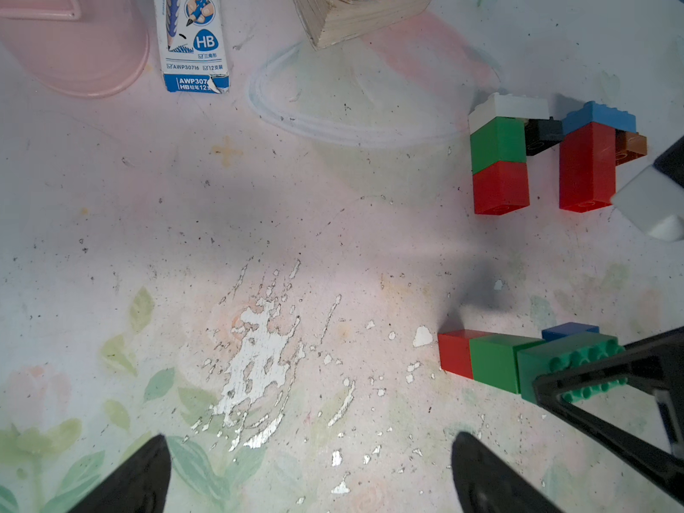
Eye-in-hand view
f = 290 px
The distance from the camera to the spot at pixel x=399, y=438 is twenty-six centimetres.
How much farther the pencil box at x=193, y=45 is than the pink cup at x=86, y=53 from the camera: five centimetres.
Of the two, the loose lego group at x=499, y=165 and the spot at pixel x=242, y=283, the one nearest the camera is the spot at pixel x=242, y=283.
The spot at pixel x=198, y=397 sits twenty centimetres from the camera.
